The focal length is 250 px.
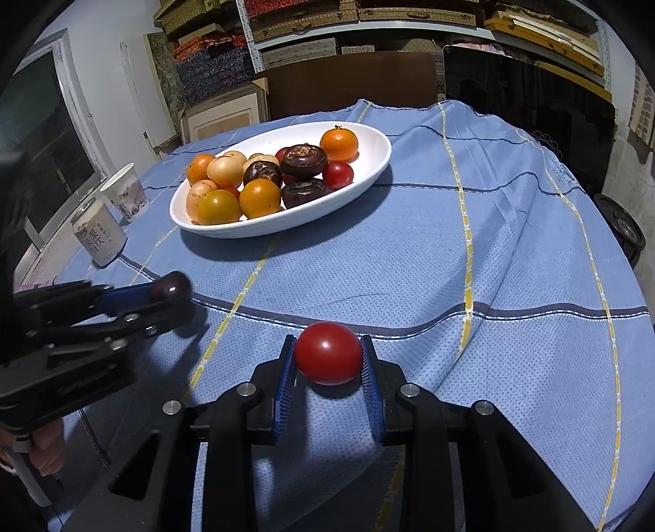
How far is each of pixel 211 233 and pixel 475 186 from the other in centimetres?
25.8

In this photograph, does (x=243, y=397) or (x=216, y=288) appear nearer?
(x=243, y=397)

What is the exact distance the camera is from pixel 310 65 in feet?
2.888

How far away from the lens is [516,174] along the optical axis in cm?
21.1

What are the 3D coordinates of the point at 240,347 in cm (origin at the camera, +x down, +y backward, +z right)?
(4.4, -15.1, -5.7)

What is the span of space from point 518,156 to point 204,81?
1687 millimetres

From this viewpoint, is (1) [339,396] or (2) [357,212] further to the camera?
(2) [357,212]

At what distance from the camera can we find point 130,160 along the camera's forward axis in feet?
3.224

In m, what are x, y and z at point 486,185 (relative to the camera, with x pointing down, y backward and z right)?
(-0.099, -0.217, 0.167)

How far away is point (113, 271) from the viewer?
9.49 inches

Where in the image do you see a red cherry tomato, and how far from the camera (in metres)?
(328, 352), 0.100 metres

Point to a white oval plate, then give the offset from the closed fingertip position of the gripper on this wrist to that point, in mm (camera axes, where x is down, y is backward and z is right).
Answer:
(373, 139), offset (-200, -132, 50)

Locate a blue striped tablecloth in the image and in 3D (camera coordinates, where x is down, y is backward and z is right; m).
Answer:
(471, 229), at (-0.040, -0.180, 0.116)

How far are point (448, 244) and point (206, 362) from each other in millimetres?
192

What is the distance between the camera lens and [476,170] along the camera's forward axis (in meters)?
0.239

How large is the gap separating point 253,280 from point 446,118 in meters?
0.406

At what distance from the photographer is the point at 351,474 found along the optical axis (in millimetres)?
93

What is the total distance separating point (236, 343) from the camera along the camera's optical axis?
6.03 inches

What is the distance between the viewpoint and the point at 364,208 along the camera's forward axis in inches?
8.67

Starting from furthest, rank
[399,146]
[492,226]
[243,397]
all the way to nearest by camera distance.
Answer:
[399,146] > [492,226] > [243,397]
